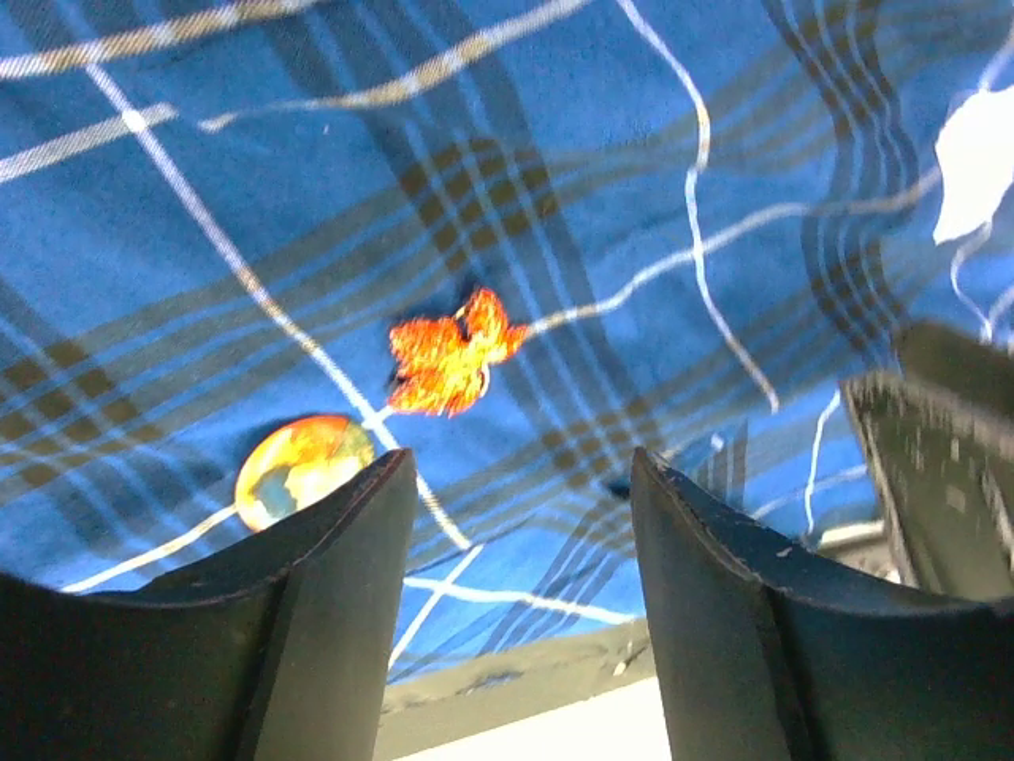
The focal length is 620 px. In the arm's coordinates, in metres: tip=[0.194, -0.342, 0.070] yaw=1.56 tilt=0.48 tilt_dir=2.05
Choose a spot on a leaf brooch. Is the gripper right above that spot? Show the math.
Leaf brooch: pixel (455, 354)
Going straight down, the gripper lands at: (451, 353)
Error right in the picture ≈ 0.002 m
Error up in the picture ≈ -0.001 m
Picture right, in the arm's axes = (cos(yaw), sin(yaw)) = (cos(1.56), sin(1.56)) = (0.011, 1.000)
Picture up, in the arm's axes = (-sin(yaw), cos(yaw)) = (-1.000, 0.011)
Move = error right × picture right + error up × picture up = 0.002 × (0.011, 1.000) + (-0.001) × (-1.000, 0.011) = (0.001, 0.002) m
New position = tip + move = (0.194, -0.342) + (0.001, 0.002) = (0.195, -0.340) m
Distance to move = √(0.001² + 0.002²) = 0.002 m
Lined up (within 0.02 m)? 0.002 < 0.02, so yes
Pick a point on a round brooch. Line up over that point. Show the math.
Round brooch: pixel (303, 466)
Going straight down, the gripper lands at: (451, 353)
Error right in the picture ≈ -0.050 m
Error up in the picture ≈ -0.027 m
Picture right, in the arm's axes = (cos(yaw), sin(yaw)) = (cos(1.56), sin(1.56)) = (0.011, 1.000)
Picture up, in the arm's axes = (-sin(yaw), cos(yaw)) = (-1.000, 0.011)
Move = error right × picture right + error up × picture up = -0.050 × (0.011, 1.000) + (-0.027) × (-1.000, 0.011) = (0.026, -0.050) m
New position = tip + move = (0.194, -0.342) + (0.026, -0.050) = (0.220, -0.392) m
Distance to move = √(0.026² + (-0.050)²) = 0.056 m
Already lined up (within 0.02 m)? 0.056 ≥ 0.02, so no
